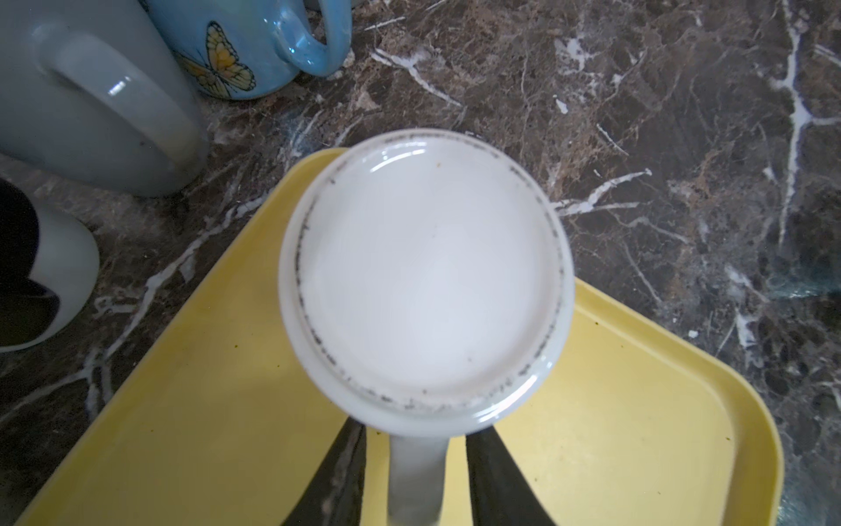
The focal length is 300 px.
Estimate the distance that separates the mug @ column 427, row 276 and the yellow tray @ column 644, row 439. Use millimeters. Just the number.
150

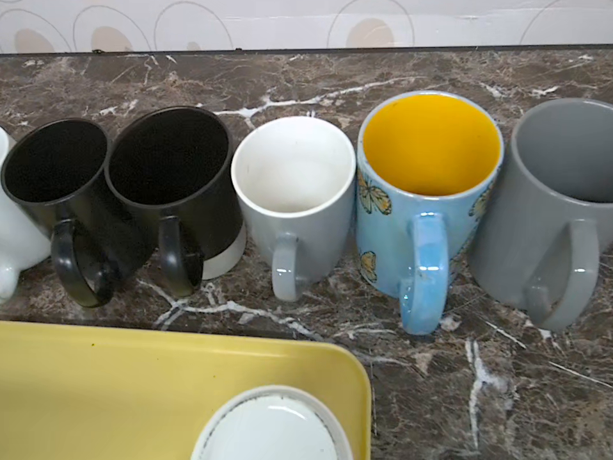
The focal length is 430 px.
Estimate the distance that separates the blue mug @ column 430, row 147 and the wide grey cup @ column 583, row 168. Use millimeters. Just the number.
100

